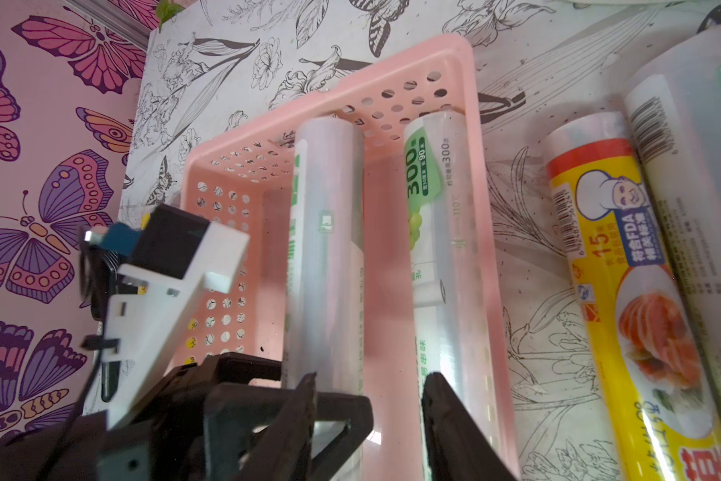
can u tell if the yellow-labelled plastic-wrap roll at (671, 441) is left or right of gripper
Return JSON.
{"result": "right"}
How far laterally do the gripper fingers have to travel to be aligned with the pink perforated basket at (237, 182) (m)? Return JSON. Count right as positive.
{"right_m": -0.145}
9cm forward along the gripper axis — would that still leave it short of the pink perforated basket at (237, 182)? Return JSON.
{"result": true}
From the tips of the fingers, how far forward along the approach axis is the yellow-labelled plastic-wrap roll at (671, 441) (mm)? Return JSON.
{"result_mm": 6}
